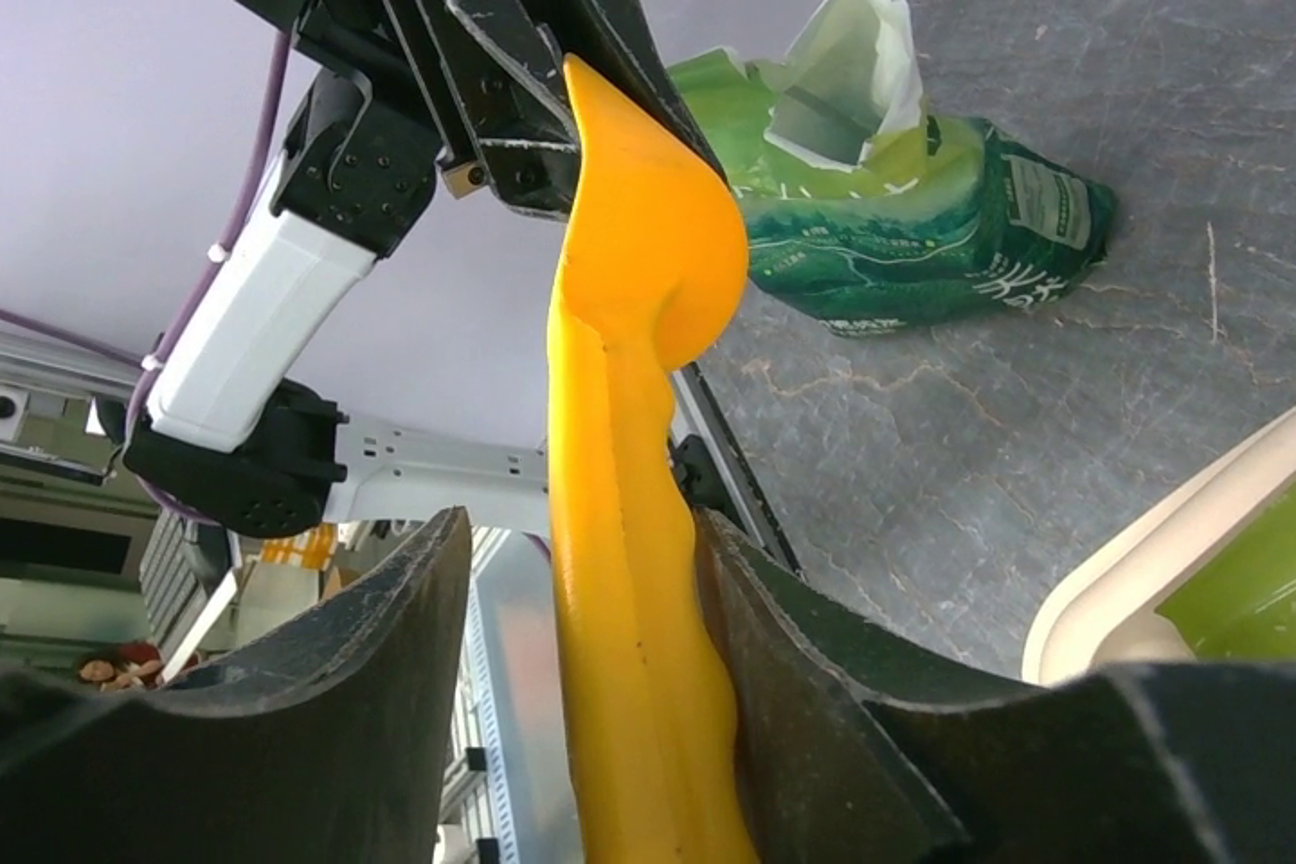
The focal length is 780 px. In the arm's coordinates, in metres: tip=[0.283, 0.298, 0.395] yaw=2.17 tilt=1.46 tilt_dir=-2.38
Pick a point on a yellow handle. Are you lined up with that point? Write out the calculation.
Yellow handle: at (652, 256)
Spot straight below the gripper: (1286, 699)
Error right in the picture ≈ 0.019 m (as if seen from straight overhead; perspective puts the point's pixel left of the landing spot)
Error up in the picture ≈ 0.056 m
Picture right, in the arm's axes = (cos(yaw), sin(yaw)) = (cos(2.17), sin(2.17)) = (-0.564, 0.826)
Picture up, in the arm's axes = (-sin(yaw), cos(yaw)) = (-0.826, -0.564)
Move = error right · picture right + error up · picture up = 0.019 · (-0.564, 0.826) + 0.056 · (-0.826, -0.564) = (-0.057, -0.016) m
Goal = tip + move = (0.283, 0.298) + (-0.057, -0.016) = (0.226, 0.282) m
Length of the move = √((-0.057)² + (-0.016)²) = 0.059 m
Lined up (within 0.02 m)? 0.059 ≥ 0.02, so no
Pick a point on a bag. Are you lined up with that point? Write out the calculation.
Bag: at (918, 225)
Spot straight below the gripper: (1286, 699)
Error right in the picture ≈ -0.035 m
Error up in the picture ≈ 0.229 m
Picture right, in the arm's axes = (cos(yaw), sin(yaw)) = (cos(2.17), sin(2.17)) = (-0.564, 0.826)
Picture up, in the arm's axes = (-sin(yaw), cos(yaw)) = (-0.826, -0.564)
Move = error right · picture right + error up · picture up = -0.035 · (-0.564, 0.826) + 0.229 · (-0.826, -0.564) = (-0.169, -0.158) m
Goal = tip + move = (0.283, 0.298) + (-0.169, -0.158) = (0.114, 0.140) m
Length of the move = √((-0.169)² + (-0.158)²) = 0.231 m
Lined up (within 0.02 m)? 0.231 ≥ 0.02, so no
